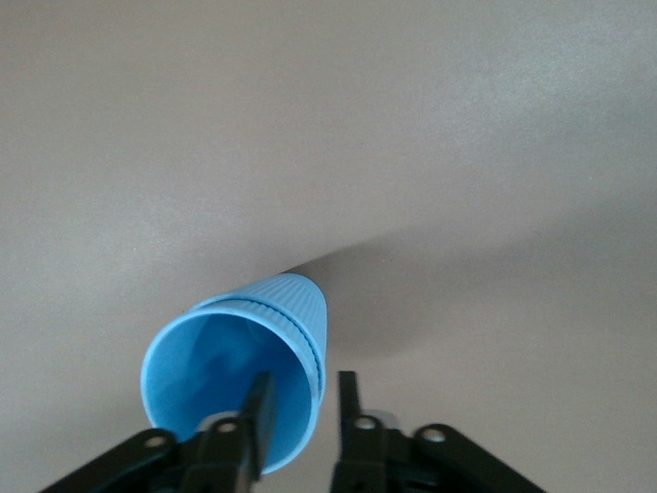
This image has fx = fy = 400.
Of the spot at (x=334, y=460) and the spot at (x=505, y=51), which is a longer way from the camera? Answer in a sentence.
Between the spot at (x=334, y=460) and the spot at (x=505, y=51), the object deeper in the scene is the spot at (x=334, y=460).
